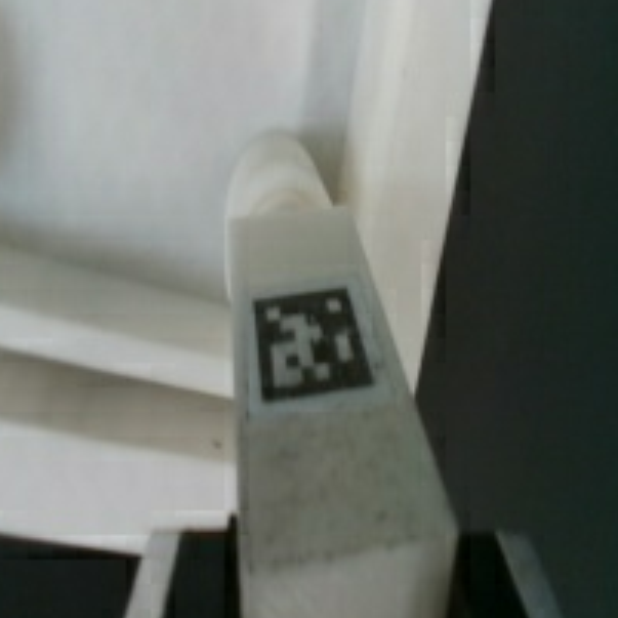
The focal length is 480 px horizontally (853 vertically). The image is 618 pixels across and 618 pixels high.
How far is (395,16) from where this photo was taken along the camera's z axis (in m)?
0.13

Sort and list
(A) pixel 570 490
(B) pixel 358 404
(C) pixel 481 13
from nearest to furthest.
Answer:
(B) pixel 358 404, (C) pixel 481 13, (A) pixel 570 490

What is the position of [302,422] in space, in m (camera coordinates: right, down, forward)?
(-0.001, 0.009, 0.072)

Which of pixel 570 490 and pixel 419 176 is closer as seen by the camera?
pixel 419 176

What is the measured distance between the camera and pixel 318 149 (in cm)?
15.7

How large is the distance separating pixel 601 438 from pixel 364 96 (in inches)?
5.51

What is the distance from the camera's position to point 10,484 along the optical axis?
5.46 inches

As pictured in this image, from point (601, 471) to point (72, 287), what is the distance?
211 mm

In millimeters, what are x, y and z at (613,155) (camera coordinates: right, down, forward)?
(110, -31, 178)

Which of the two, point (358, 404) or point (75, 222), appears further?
point (75, 222)

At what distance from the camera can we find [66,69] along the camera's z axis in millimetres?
140

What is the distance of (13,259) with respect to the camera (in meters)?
0.14

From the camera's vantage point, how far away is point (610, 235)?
0.608 ft

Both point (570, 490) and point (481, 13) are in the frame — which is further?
point (570, 490)

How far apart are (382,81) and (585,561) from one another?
16.9 centimetres

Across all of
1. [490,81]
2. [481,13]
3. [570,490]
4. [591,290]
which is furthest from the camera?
[570,490]

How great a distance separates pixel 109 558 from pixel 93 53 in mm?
99

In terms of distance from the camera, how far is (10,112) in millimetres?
139

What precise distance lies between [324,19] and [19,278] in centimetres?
9.8

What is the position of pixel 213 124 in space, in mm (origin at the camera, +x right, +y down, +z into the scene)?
(-30, -32, 150)

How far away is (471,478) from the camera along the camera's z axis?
0.649 ft

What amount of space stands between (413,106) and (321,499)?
0.284 ft

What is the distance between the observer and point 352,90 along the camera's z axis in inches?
6.13
